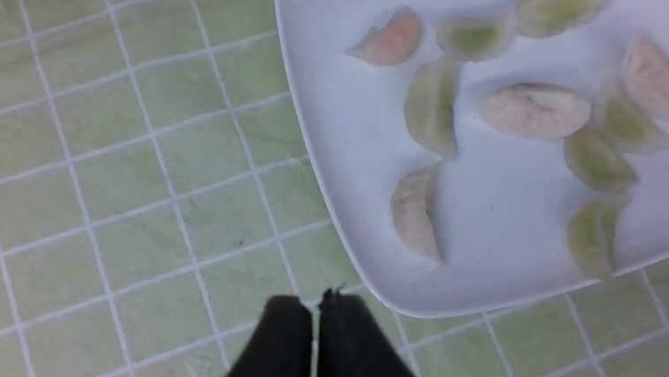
Pixel (349, 195) sits 17.4 inches from the camera.
Pixel (620, 155) has a depth from the camera of 18.3 inches.
Straight-line distance, pixel (207, 365) to pixel (86, 267): 3.3 inches.
In camera coordinates, pixel (565, 8) has a depth of 18.6 inches.
Pixel (207, 365) appears at a camera distance of 16.6 inches.
Relative to the camera, pixel (357, 155) sits at a depth of 17.8 inches.
Pixel (86, 267) has a depth from the camera of 16.8 inches.
